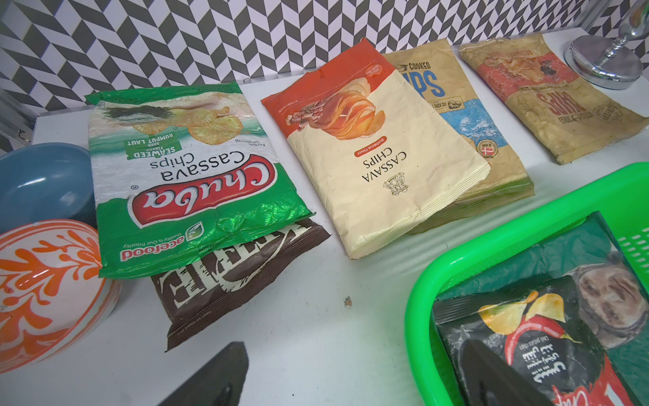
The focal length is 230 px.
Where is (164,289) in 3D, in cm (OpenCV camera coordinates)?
(-16.4, 6.4, 21.0)

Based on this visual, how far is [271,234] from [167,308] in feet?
0.363

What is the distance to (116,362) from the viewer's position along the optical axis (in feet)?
0.727

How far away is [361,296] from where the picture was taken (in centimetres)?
26.3

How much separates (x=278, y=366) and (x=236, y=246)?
0.119 metres

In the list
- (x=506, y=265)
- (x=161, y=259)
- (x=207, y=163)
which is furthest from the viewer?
(x=207, y=163)

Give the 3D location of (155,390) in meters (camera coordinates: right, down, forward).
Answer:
(-0.178, 0.154, 0.215)

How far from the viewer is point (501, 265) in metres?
0.230

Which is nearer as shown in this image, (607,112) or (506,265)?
(506,265)

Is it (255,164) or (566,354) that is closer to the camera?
(566,354)

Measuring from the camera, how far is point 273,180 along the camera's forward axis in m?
0.265

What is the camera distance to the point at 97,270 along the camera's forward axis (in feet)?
0.699

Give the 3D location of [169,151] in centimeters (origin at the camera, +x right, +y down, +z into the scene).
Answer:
(-21.1, -7.3, 27.6)

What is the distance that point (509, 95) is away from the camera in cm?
41.8

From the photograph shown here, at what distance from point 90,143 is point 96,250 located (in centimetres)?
13.9

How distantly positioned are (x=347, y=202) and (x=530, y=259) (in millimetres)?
199

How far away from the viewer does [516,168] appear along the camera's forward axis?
0.324 metres

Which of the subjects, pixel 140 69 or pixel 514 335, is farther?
pixel 140 69

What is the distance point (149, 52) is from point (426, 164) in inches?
16.96

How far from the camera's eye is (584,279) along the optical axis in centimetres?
22.2

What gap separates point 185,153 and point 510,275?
1.257 ft

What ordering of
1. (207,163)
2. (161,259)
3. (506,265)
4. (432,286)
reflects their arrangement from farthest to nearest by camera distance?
1. (207,163)
2. (506,265)
3. (161,259)
4. (432,286)

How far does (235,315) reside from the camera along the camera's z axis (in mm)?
245
